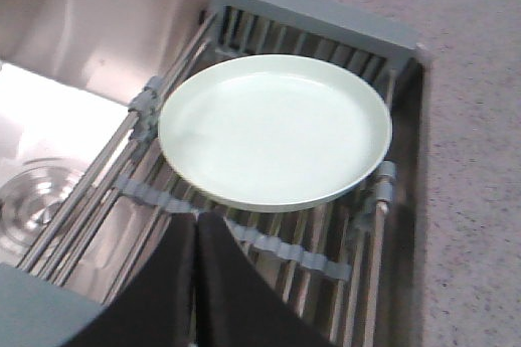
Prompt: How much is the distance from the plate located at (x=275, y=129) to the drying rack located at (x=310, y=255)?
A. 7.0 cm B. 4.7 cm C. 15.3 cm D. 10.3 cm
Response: D. 10.3 cm

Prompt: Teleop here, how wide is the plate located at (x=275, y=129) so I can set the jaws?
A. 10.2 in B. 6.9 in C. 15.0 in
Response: B. 6.9 in

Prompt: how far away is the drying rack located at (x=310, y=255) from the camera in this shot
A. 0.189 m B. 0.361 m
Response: B. 0.361 m

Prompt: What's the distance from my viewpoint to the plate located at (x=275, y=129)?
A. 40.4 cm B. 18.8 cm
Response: A. 40.4 cm

